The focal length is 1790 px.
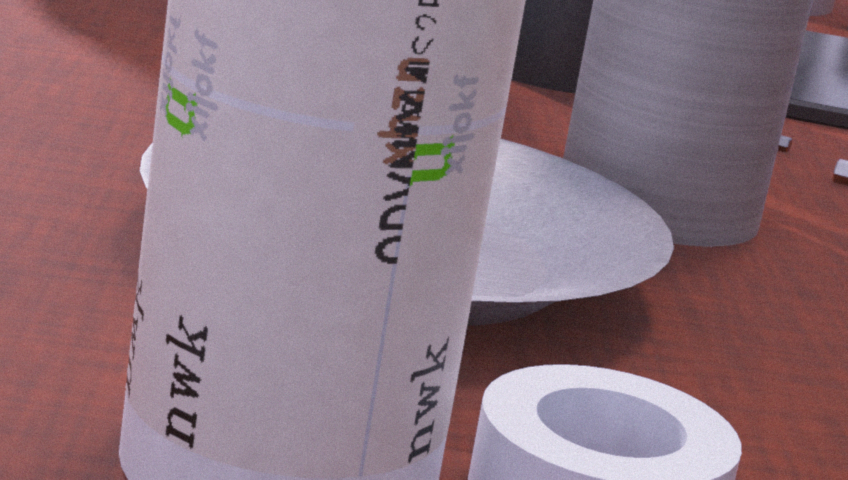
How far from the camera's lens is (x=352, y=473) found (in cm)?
34.1

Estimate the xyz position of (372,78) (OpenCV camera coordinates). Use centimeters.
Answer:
(-0.9, -2.8, 31.1)

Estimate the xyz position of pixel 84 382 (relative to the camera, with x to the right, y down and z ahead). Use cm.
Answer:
(-7.5, 3.1, 39.5)

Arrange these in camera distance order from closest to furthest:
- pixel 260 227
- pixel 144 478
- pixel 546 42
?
pixel 260 227, pixel 144 478, pixel 546 42

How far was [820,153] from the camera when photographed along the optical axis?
674 millimetres

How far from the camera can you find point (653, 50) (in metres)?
0.532

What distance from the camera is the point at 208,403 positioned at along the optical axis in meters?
0.336

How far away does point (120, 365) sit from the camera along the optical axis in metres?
0.406

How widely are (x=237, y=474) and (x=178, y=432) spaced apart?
0.014 metres

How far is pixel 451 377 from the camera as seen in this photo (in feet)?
1.160

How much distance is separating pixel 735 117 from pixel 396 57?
0.806ft

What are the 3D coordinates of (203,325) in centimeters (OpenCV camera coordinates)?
(-4.1, 1.6, 33.2)

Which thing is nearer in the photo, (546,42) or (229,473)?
(229,473)

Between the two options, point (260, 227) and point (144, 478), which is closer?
point (260, 227)

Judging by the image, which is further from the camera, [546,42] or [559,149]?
[546,42]

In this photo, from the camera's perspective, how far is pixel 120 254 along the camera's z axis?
46.9cm

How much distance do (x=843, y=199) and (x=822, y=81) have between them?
14.1cm

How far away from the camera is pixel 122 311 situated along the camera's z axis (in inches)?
17.10

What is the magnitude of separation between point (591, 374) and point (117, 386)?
10.5cm

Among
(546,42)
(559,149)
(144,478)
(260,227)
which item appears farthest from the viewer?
(546,42)

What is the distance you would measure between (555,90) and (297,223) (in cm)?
39.1

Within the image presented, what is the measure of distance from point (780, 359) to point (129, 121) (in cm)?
22.7

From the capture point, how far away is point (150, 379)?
345 millimetres
